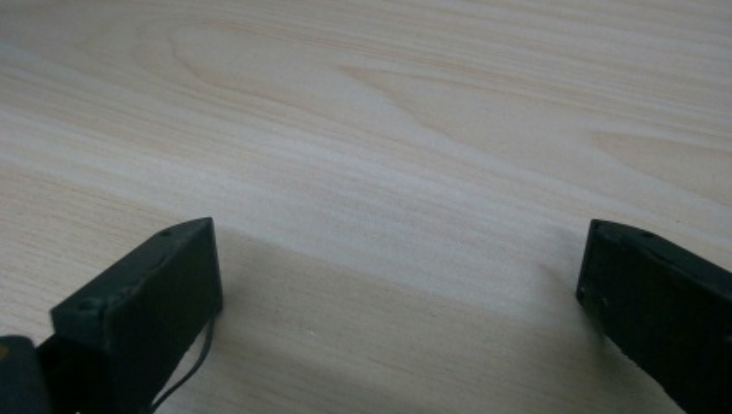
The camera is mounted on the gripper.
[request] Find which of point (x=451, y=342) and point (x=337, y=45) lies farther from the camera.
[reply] Point (x=337, y=45) is further.
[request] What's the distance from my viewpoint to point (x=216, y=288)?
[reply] The camera is 85 mm from point (x=216, y=288).
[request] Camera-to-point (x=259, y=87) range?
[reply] The camera is 132 mm from point (x=259, y=87).
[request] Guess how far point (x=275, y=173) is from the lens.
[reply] 115 mm.
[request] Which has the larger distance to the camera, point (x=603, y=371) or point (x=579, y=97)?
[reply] That's point (x=579, y=97).
